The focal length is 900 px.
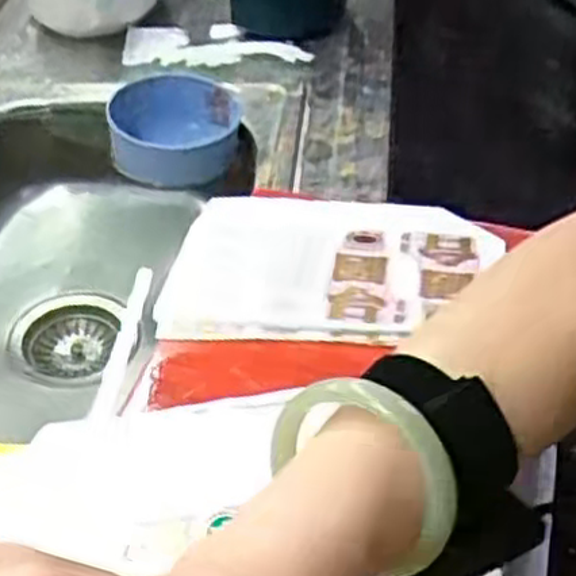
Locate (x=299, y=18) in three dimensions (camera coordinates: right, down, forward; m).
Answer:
(0.009, -0.255, 0.904)

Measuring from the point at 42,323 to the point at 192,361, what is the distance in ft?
0.725

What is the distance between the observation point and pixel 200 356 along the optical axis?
549 mm

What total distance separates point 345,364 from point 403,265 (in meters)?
0.101

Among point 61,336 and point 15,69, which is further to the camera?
point 15,69

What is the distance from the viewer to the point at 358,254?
621mm

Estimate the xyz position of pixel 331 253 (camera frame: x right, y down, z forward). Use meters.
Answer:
(0.029, -0.023, 0.623)

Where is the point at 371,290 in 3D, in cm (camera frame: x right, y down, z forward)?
(5.3, 0.2, 59.5)

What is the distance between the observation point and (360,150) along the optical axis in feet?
2.448

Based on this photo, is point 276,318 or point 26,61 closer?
point 276,318

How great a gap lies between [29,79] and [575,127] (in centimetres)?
175.7

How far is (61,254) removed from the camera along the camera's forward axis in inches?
30.28

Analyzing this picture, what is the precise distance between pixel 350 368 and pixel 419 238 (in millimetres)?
133

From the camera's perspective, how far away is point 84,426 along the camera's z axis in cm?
49.6

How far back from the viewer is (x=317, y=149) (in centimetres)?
75.7

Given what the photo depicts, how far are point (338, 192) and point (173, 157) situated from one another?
0.145 meters

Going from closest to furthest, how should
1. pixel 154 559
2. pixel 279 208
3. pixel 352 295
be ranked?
pixel 154 559
pixel 352 295
pixel 279 208

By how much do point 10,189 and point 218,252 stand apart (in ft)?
0.846

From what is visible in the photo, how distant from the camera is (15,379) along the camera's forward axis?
67.0 cm

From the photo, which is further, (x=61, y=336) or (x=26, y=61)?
(x=26, y=61)

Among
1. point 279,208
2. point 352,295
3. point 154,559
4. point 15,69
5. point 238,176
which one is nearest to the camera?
point 154,559

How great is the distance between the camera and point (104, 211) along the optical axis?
2.632 feet

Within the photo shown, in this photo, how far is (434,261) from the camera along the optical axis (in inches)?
24.31
